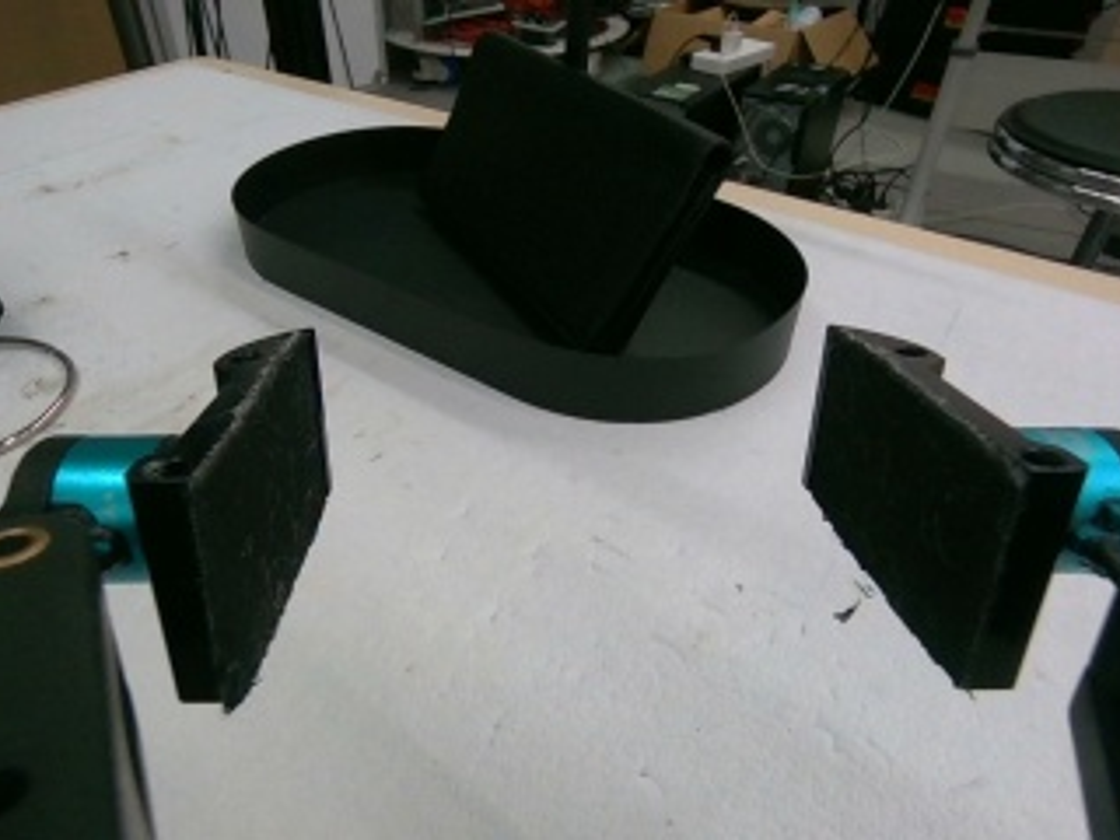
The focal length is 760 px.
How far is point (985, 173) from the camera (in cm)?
209.6
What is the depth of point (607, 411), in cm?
28.3
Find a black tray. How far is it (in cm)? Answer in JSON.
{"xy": [334, 204], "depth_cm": 43.7}
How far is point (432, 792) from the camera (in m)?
0.180
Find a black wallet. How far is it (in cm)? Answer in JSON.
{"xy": [572, 176], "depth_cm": 32.6}
